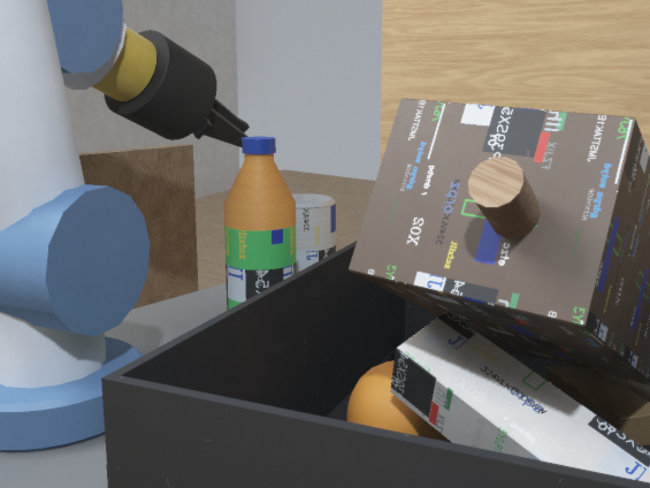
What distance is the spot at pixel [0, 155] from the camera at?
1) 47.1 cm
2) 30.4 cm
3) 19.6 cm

1

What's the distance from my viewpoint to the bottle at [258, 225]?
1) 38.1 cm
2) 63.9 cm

2

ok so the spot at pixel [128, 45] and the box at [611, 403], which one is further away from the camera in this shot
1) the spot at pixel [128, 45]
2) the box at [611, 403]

1

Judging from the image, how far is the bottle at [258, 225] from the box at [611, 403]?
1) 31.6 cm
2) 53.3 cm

1

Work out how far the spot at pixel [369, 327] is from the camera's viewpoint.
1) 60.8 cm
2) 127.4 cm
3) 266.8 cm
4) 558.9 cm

1

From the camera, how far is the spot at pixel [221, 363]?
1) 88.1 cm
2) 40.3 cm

2

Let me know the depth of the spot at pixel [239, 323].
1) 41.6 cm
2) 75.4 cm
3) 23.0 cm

1

